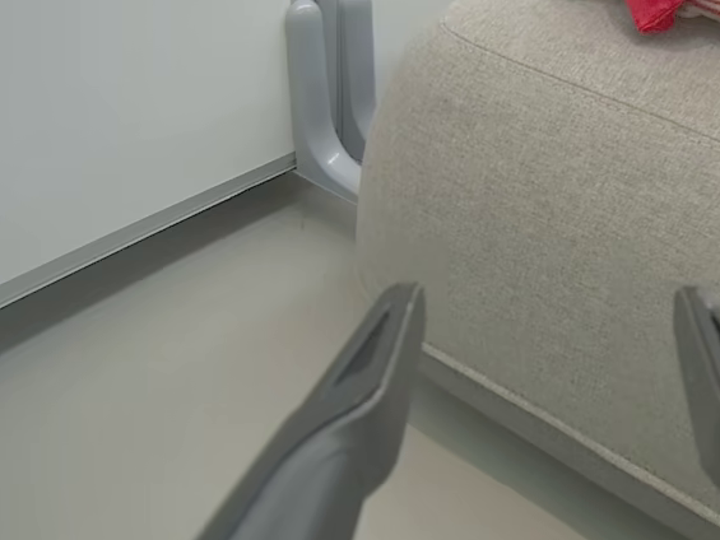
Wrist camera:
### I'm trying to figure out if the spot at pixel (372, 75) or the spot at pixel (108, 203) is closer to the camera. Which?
It looks like the spot at pixel (108, 203) is nearer.

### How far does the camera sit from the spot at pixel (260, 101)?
The camera is 0.654 meters from the spot at pixel (260, 101).

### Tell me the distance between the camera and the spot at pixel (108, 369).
It's about 0.592 meters away.

